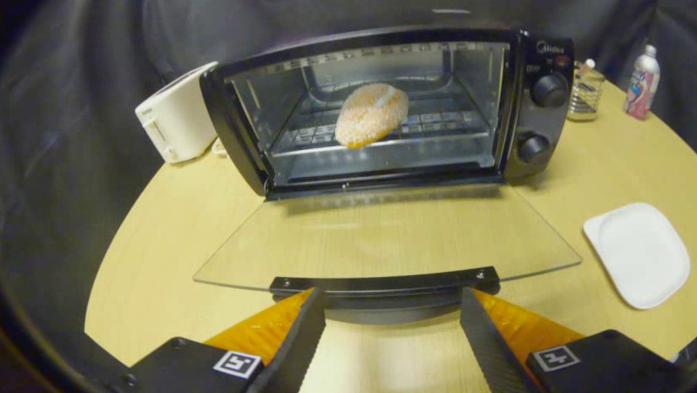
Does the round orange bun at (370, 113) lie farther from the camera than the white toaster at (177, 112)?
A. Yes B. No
B. No
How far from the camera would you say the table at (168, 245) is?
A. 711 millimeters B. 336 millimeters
B. 336 millimeters
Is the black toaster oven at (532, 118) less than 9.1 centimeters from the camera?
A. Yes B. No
B. No
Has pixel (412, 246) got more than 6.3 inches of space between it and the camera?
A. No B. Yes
B. Yes
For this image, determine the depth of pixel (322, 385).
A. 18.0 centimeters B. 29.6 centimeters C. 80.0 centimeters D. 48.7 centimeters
A. 18.0 centimeters
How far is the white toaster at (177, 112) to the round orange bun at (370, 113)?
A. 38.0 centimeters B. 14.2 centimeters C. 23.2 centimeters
A. 38.0 centimeters
